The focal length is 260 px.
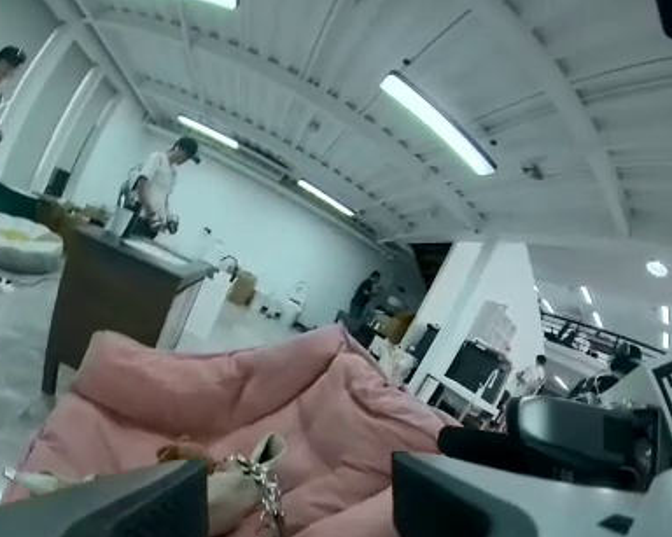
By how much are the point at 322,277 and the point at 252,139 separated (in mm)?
2673

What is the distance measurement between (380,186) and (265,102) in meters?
2.09

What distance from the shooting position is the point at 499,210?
3183 millimetres

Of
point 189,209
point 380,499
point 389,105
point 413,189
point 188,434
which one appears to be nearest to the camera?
point 380,499

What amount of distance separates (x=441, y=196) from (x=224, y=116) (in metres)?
3.49

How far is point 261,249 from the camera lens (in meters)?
4.76

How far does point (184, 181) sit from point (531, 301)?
6786 mm

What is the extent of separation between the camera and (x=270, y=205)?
479.5 centimetres

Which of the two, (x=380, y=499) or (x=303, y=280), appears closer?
(x=380, y=499)

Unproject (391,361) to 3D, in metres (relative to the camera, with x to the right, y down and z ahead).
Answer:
(0.687, 1.092, 3.039)

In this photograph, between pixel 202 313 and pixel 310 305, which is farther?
pixel 310 305

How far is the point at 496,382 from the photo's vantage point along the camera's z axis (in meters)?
2.71

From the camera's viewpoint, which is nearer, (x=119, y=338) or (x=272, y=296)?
(x=119, y=338)

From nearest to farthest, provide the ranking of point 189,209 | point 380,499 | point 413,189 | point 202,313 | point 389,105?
point 380,499
point 202,313
point 389,105
point 413,189
point 189,209

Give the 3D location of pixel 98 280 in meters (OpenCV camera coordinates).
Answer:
(-0.854, 0.000, 0.744)

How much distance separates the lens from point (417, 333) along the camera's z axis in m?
3.86

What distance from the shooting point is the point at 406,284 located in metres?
5.23

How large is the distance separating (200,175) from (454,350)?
488.7cm

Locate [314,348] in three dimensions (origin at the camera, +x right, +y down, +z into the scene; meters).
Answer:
(-0.057, 0.217, 0.689)

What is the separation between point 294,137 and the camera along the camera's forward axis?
4.04 meters

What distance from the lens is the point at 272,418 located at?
568mm

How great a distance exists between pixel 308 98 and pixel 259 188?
90.99 inches

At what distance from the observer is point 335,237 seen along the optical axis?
5.06 metres
